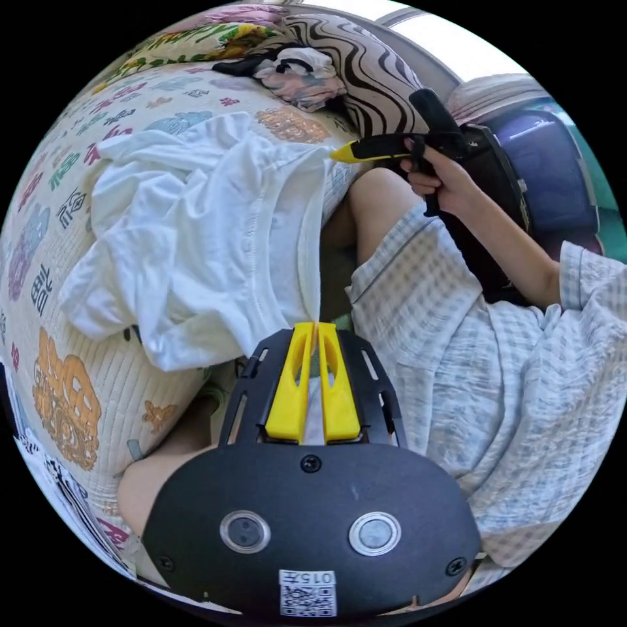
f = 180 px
Could you estimate how far the spot at pixel [337, 469] is from the camera?
(a) 44 mm (b) 78 mm
a
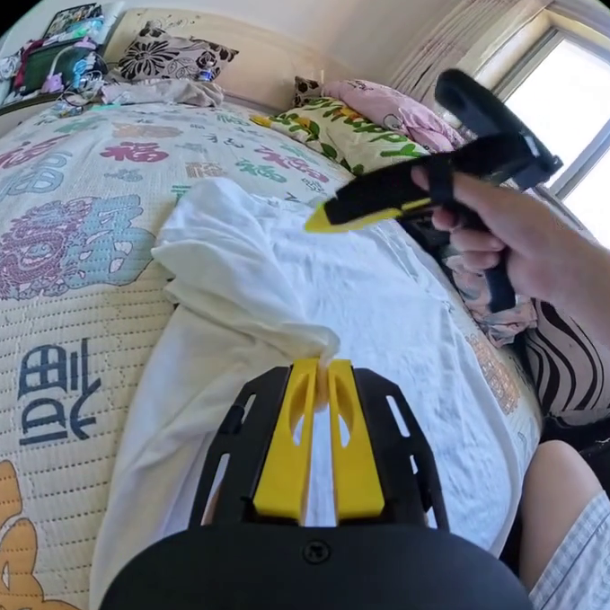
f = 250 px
Could you estimate how far the spot at pixel [155, 211] is from the camera?
(a) 318 mm (b) 692 mm (c) 147 mm (d) 67 mm
a
